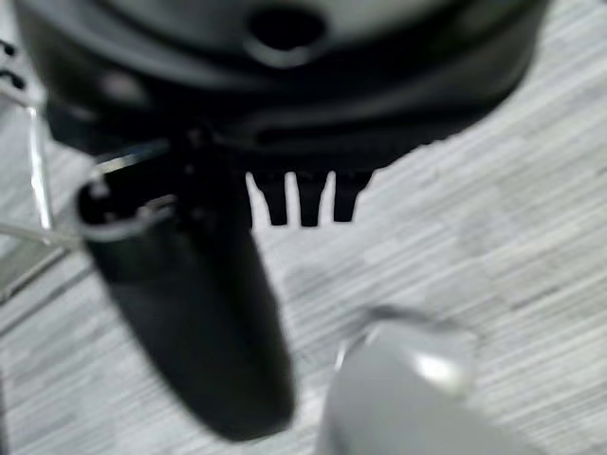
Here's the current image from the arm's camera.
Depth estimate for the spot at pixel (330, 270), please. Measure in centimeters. roughly 64 cm
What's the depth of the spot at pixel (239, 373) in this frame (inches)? roughly 4 in
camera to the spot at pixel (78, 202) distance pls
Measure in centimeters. roughly 6 cm
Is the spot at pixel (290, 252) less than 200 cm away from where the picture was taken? yes
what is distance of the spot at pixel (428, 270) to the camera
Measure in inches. roughly 22 in
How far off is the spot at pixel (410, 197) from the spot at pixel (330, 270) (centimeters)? roughly 23 cm
